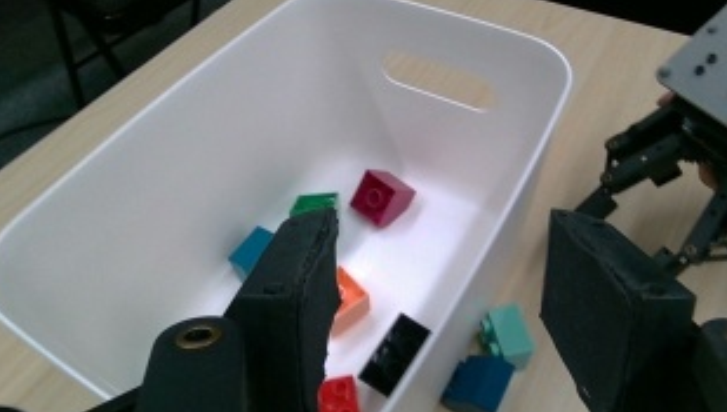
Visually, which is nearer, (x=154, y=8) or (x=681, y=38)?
(x=681, y=38)

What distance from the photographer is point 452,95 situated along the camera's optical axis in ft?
1.584

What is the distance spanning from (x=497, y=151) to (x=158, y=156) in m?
0.210

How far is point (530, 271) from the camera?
1.162 ft

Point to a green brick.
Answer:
(314, 203)

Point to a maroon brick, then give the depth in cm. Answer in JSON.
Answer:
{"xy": [382, 196], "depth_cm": 37.4}

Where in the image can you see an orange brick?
(349, 297)

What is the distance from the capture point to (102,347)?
270 millimetres

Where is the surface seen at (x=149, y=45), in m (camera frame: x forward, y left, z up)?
(1.760, 0.703, 0.527)

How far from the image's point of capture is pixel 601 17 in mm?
544

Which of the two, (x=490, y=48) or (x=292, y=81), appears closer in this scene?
(x=490, y=48)

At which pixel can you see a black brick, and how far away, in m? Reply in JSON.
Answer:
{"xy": [396, 351], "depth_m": 0.297}

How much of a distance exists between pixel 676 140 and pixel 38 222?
33.4 cm

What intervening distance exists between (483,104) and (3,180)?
0.429m

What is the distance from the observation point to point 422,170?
401 millimetres

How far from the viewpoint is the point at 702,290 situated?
33.0 cm

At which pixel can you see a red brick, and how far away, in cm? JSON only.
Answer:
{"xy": [335, 408], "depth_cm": 28.9}

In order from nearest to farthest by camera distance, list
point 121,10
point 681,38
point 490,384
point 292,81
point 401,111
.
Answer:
point 490,384 → point 292,81 → point 401,111 → point 681,38 → point 121,10

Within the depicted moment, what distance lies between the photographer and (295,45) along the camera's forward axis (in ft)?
1.104

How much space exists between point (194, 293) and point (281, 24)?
0.589ft

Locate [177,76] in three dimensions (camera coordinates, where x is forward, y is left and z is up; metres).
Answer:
(0.540, 0.188, 0.131)

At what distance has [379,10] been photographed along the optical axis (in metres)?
0.324
